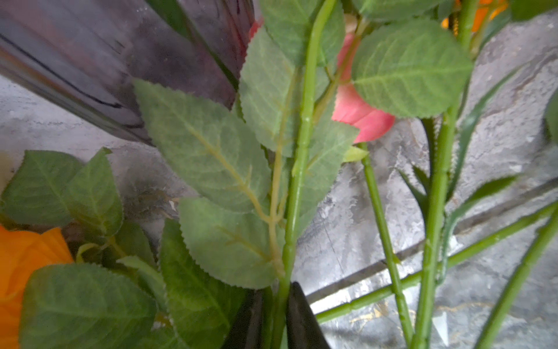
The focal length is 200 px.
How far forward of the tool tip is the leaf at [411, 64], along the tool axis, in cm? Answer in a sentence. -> The remaining forward travel before the fingers are even with the leaf at [411, 64] is 1.9 centimeters.
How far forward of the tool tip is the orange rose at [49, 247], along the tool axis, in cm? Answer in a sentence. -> The remaining forward travel before the fingers are even with the orange rose at [49, 247] is 1.2 centimeters.
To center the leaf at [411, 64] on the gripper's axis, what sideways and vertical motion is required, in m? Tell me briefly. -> You'd move 0.050 meters to the right and 0.091 meters up.
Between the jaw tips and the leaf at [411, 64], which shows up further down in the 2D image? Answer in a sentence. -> In the 2D image, the jaw tips appear further down.
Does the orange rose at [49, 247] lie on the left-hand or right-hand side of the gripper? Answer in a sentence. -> Aligning the TCP with the orange rose at [49, 247] requires a shift to the left.
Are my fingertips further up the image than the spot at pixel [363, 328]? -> Yes.
